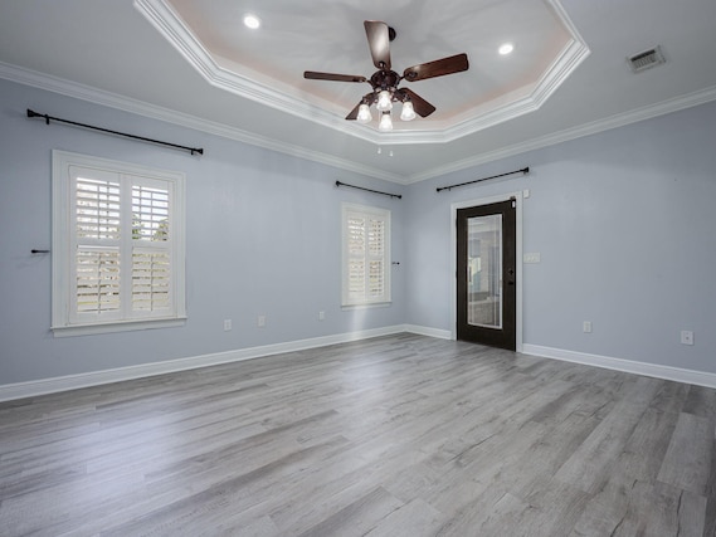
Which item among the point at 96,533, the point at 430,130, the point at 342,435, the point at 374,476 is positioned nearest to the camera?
the point at 96,533

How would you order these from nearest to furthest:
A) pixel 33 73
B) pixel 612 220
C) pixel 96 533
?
pixel 96 533 → pixel 33 73 → pixel 612 220

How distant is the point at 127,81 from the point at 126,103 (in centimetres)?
38

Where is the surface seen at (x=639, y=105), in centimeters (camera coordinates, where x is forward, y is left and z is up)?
(340, -288, 167)

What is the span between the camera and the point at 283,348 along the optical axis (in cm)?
443

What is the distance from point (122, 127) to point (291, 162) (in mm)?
1869

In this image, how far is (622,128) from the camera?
3656 millimetres

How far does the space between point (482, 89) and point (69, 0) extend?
3574 mm

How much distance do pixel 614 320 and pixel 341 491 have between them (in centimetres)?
359

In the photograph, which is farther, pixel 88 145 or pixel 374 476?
pixel 88 145

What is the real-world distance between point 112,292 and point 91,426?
4.49 feet

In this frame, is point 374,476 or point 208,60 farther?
point 208,60

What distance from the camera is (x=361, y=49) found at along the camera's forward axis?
118 inches

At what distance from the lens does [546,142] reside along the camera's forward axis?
4.22 meters

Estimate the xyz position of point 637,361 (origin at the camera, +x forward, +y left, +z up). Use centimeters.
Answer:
(350, -294, -98)

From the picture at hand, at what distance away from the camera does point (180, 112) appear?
12.1 ft

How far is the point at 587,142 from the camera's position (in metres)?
3.91

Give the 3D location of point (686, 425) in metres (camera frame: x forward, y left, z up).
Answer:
(2.33, -2.30, -1.10)

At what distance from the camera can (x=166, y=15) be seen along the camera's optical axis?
95.6 inches

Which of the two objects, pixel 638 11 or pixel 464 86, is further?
pixel 464 86

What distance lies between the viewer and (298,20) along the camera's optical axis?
2656mm

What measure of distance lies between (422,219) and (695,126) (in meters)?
3.37

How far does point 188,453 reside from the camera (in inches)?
78.6
